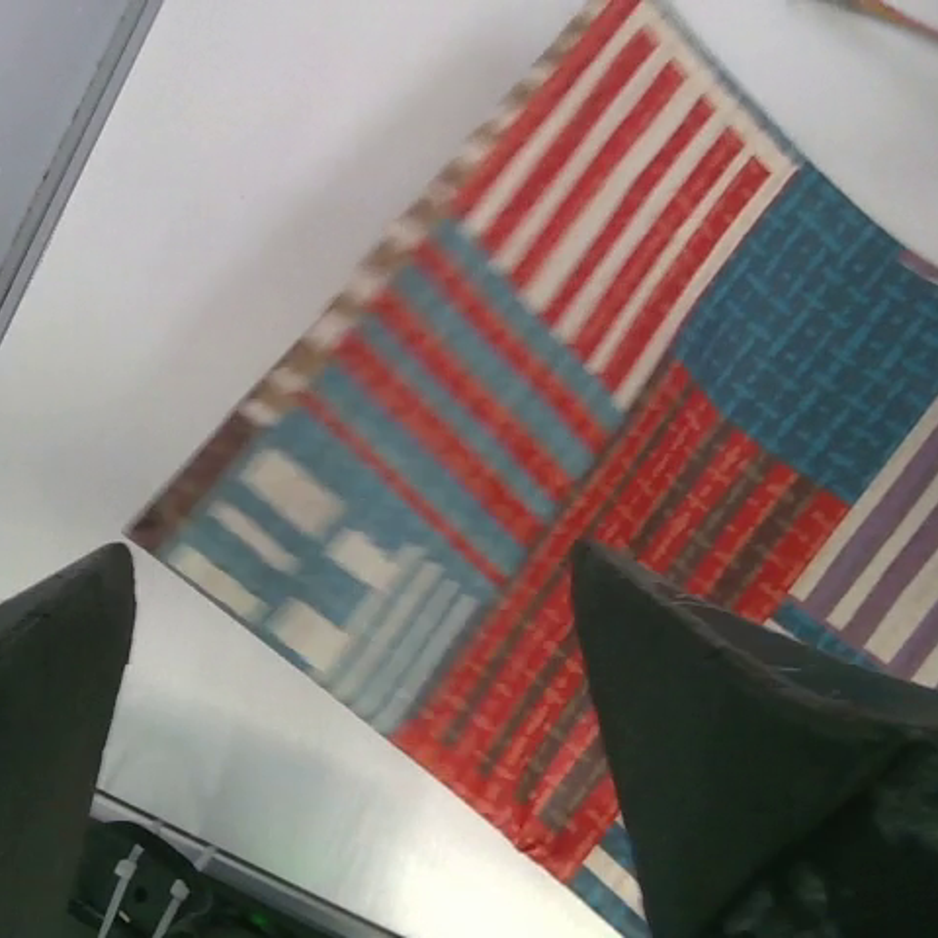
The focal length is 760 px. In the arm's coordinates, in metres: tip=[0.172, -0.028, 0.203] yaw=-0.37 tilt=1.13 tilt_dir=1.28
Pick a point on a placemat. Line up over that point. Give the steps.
Placemat: pixel (632, 333)
Where the gripper would land: (426, 617)
Gap right in the image ≈ 0.093 m
Gap up in the image ≈ 0.121 m
Image right, in the arm's axes = (cos(yaw), sin(yaw)) = (cos(-0.37), sin(-0.37)) = (0.932, -0.362)
Image up, in the arm's axes = (-sin(yaw), cos(yaw)) = (0.362, 0.932)
Move = gap right × image right + gap up × image up = 0.093 × (0.932, -0.362) + 0.121 × (0.362, 0.932) = (0.130, 0.079) m
Goal = tip + move = (0.172, -0.028) + (0.130, 0.079) = (0.302, 0.051) m
Length of the move = √(0.130² + 0.079²) = 0.152 m
Lined up before moving (within 0.02 m)? 0.152 ≥ 0.02, so no
